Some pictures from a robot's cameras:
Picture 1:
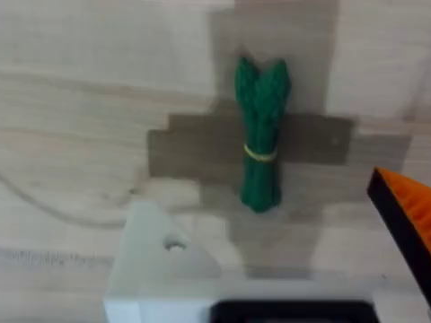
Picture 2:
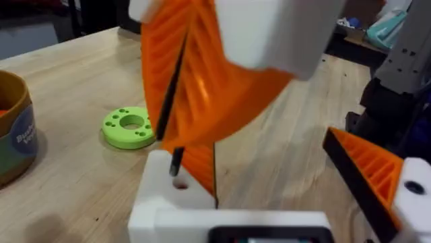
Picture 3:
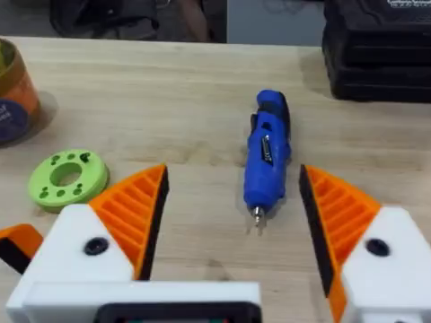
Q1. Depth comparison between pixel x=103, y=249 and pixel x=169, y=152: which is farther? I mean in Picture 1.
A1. pixel x=103, y=249

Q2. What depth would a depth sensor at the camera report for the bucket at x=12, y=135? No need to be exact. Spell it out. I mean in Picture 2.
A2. two hundred sixty-nine millimetres

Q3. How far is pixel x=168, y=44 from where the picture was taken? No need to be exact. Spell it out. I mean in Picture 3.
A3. six hundred forty-eight millimetres

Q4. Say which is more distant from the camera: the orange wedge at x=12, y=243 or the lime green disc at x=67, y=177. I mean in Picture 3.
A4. the lime green disc

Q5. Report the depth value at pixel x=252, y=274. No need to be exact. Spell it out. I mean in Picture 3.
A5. three hundred forty-four millimetres

